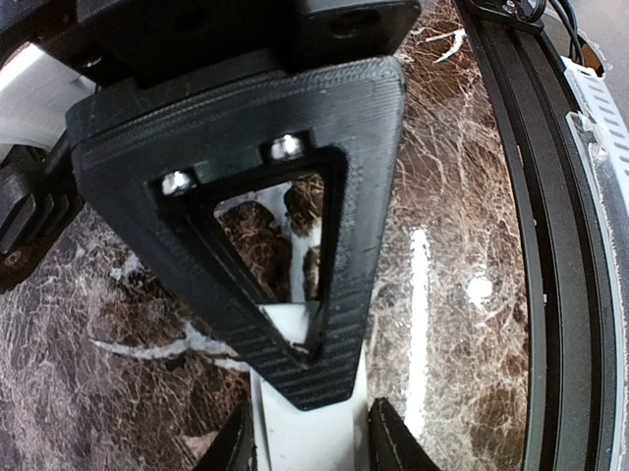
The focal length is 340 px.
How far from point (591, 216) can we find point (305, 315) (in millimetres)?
163

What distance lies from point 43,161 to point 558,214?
8.36 inches

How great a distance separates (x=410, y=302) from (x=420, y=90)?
11.4 cm

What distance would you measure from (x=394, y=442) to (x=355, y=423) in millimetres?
21

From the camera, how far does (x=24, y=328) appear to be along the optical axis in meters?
0.12

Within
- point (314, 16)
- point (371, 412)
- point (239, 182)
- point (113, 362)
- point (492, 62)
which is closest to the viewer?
point (314, 16)

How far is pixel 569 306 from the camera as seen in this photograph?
0.12m

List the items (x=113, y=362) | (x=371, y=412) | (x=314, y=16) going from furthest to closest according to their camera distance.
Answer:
(x=113, y=362) > (x=371, y=412) > (x=314, y=16)

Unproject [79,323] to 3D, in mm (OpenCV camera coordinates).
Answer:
(-97, 37, 119)

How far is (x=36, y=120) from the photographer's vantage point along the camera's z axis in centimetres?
7.1

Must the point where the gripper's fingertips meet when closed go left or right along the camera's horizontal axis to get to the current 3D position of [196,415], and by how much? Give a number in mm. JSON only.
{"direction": "left", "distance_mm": 43}

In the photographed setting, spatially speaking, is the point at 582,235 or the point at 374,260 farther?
the point at 582,235

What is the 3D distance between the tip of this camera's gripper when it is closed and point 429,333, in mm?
54

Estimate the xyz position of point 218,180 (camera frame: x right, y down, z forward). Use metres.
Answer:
(-0.017, -0.011, 0.064)

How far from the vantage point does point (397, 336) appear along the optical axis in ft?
0.39

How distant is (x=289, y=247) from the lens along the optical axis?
0.13 m

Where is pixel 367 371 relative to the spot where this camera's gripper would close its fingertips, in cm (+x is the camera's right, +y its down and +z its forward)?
(1.9, -0.6, 2.1)

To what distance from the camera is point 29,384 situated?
0.11 meters

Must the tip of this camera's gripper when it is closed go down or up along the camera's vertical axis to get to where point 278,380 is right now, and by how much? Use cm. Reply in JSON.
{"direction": "up", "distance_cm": 1.8}

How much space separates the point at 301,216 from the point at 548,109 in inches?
6.79

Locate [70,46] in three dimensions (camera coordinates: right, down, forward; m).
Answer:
(-0.039, -0.031, 0.040)

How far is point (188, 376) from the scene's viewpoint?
113 millimetres

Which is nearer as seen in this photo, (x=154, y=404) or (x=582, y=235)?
(x=154, y=404)

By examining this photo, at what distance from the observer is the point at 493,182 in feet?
0.47

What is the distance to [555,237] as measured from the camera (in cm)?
13.1

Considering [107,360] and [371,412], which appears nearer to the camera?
[371,412]

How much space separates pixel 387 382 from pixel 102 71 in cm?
12.5
